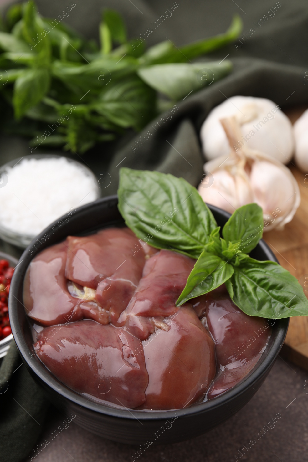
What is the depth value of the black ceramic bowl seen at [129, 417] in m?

approximately 0.256 metres

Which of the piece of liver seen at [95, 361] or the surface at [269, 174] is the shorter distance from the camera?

the piece of liver seen at [95, 361]

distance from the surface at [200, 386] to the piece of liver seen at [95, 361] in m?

approximately 0.048 metres

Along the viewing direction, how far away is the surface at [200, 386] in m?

approximately 0.273 metres

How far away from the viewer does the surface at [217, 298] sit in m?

approximately 0.296 metres

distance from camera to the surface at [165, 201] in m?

approximately 0.327 metres

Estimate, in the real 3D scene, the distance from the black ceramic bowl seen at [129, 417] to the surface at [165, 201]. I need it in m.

approximately 0.119 metres

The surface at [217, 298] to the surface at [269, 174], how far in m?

approximately 0.134 metres

